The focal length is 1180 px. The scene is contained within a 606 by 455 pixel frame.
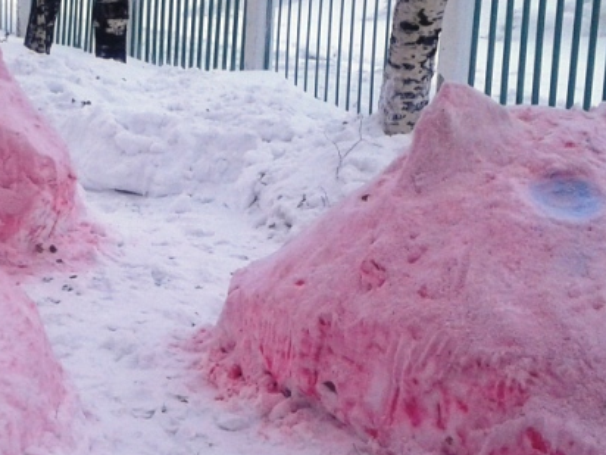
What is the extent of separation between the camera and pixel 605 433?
342cm

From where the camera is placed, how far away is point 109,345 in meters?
5.13

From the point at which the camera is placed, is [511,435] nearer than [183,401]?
Yes

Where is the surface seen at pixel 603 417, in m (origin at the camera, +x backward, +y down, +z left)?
(-3.43, 0.53, -0.83)

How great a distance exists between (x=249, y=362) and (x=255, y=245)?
8.58 ft

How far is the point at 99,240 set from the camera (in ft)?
22.0

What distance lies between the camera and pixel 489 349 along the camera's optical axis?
3.58 m

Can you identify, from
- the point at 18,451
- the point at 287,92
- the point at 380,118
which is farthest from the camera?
the point at 287,92

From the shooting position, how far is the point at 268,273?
4.69m

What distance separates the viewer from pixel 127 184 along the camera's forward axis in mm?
8481

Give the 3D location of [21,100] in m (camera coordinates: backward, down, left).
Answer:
(-6.34, -0.69, 1.54)

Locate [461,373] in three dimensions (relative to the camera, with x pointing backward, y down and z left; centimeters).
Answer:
(-362, 44, -47)

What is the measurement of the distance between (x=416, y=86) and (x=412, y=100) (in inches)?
4.3

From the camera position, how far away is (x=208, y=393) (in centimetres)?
456

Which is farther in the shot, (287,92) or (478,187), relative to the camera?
(287,92)

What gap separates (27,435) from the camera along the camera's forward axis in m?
3.52

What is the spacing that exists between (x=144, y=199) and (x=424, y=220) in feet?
14.9

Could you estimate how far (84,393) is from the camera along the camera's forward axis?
4.45 m

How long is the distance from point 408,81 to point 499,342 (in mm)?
4994

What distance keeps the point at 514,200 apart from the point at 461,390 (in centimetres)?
68

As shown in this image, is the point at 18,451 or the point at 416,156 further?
the point at 416,156

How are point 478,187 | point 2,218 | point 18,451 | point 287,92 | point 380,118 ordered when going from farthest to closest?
point 287,92
point 380,118
point 2,218
point 478,187
point 18,451

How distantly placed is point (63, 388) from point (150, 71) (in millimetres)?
8347
